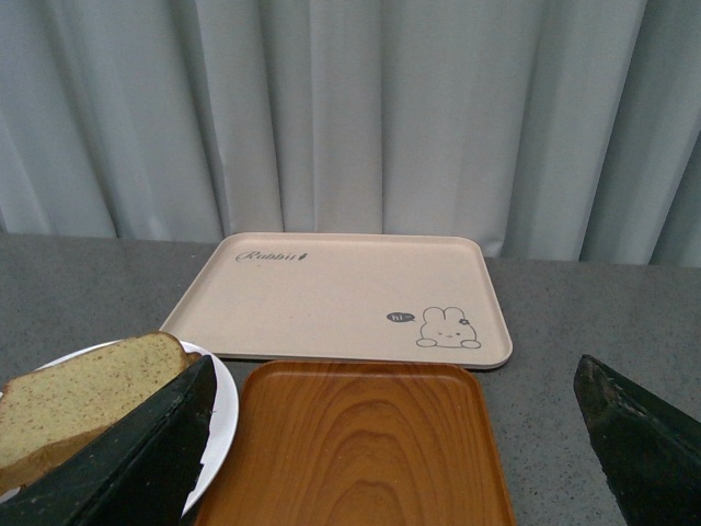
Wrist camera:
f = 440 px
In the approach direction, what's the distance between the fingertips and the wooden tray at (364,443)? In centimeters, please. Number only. 16
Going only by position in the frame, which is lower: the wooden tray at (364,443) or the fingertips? The wooden tray at (364,443).
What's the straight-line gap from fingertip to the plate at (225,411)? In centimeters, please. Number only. 29
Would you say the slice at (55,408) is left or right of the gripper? left
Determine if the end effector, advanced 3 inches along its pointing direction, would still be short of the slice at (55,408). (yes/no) Yes.
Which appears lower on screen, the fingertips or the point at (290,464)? The point at (290,464).
